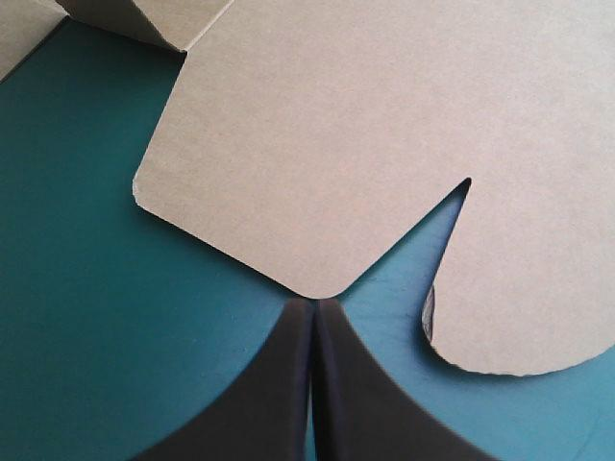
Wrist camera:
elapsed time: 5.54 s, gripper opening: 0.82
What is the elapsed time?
5.54 s
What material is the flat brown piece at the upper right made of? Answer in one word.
Cardboard
Distance from camera: which is greater, the spot at (x=276, y=383) or the narrow notch at pixel (x=459, y=192)?
The narrow notch at pixel (x=459, y=192)
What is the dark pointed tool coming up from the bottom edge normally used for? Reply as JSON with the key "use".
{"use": "gripping and picking up objects"}
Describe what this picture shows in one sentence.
A piece of brown cardboard with rounded flaps lies on a dark teal surface, with a dark gripper tip at the bottom of the view.
